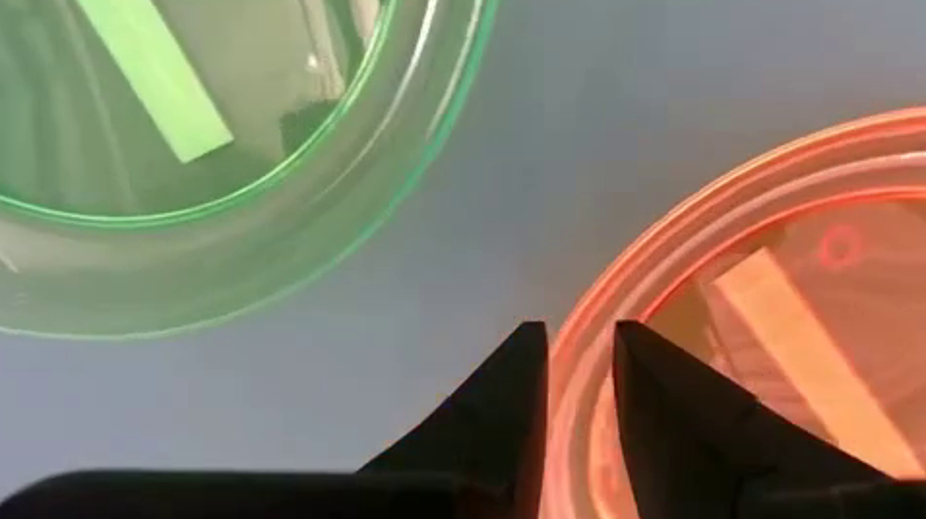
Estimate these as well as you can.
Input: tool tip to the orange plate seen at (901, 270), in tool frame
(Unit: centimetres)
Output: 6.7 cm right, 0.6 cm up and 2.0 cm forward
